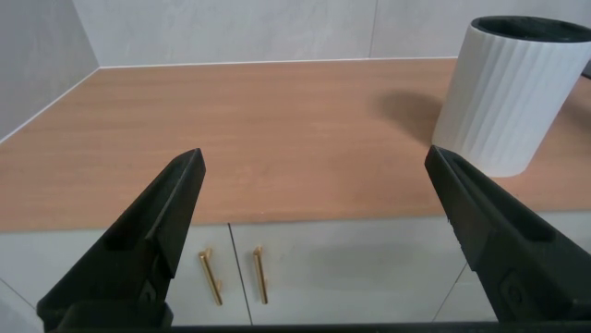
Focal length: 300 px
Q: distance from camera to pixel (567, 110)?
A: About 25.0in
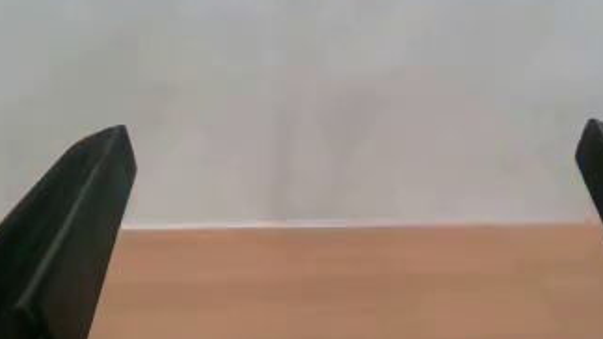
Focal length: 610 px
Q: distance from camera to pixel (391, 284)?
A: About 29.1in
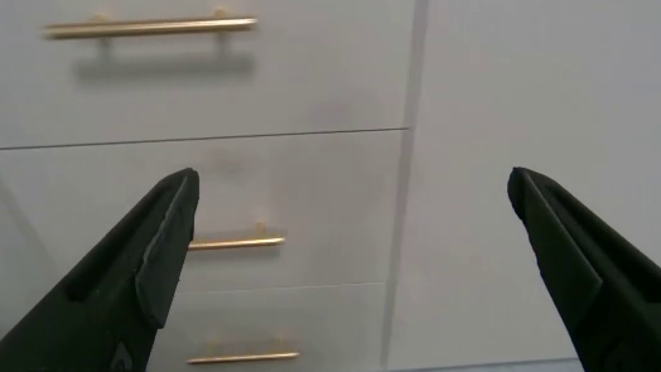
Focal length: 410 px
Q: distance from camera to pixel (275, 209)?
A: About 16.6in
